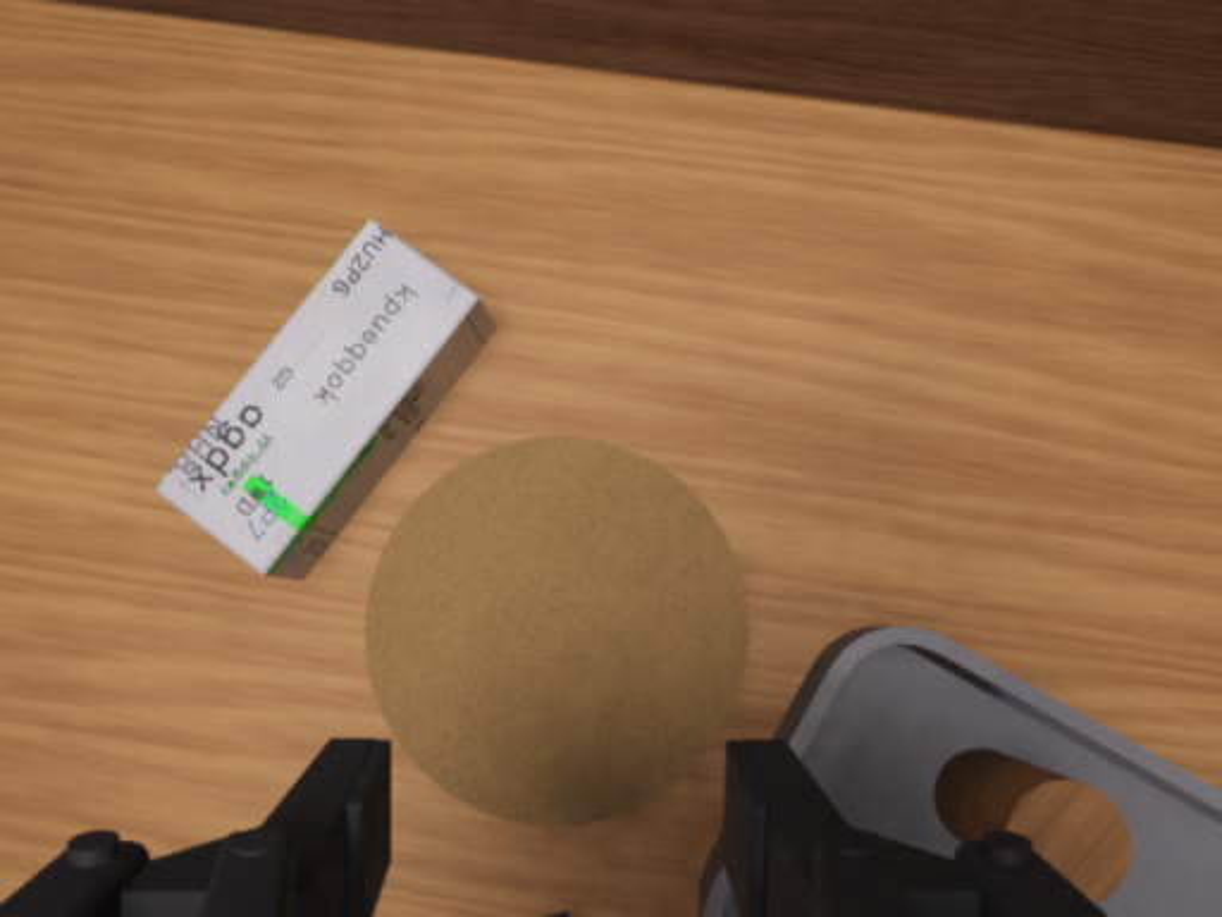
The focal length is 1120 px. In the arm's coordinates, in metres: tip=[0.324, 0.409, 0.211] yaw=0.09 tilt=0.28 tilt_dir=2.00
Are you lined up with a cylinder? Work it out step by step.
Cylinder: pixel (1039, 813)
Spot straight below the gripper: (612, 716)
Offset right in the picture ≈ 0.086 m
Offset up in the picture ≈ -0.013 m
Picture right, in the arm's axes = (cos(yaw), sin(yaw)) = (cos(0.09), sin(0.09)) = (0.996, 0.090)
Picture up, in the arm's axes = (-sin(yaw), cos(yaw)) = (-0.090, 0.996)
Move = offset right × picture right + offset up × picture up = 0.086 × (0.996, 0.090) + (-0.013) × (-0.090, 0.996) = (0.087, -0.005) m
Target = tip + move = (0.324, 0.409) + (0.087, -0.005) = (0.411, 0.404) m
Distance to move = √(0.087² + (-0.005)²) = 0.087 m
Lined up (within 0.02 m)? 0.087 ≥ 0.02, so no
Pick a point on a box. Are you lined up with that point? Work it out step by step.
Box: pixel (330, 404)
Spot straight below the gripper: (612, 716)
Offset right in the picture ≈ -0.067 m
Offset up in the picture ≈ 0.074 m
Picture right, in the arm's axes = (cos(yaw), sin(yaw)) = (cos(0.09), sin(0.09)) = (0.996, 0.090)
Picture up, in the arm's axes = (-sin(yaw), cos(yaw)) = (-0.090, 0.996)
Move = offset right × picture right + offset up × picture up = -0.067 × (0.996, 0.090) + 0.074 × (-0.090, 0.996) = (-0.073, 0.068) m
Target = tip + move = (0.324, 0.409) + (-0.073, 0.068) = (0.251, 0.477) m
Distance to move = √((-0.073)² + 0.068²) = 0.100 m
Lined up (within 0.02 m)? 0.100 ≥ 0.02, so no
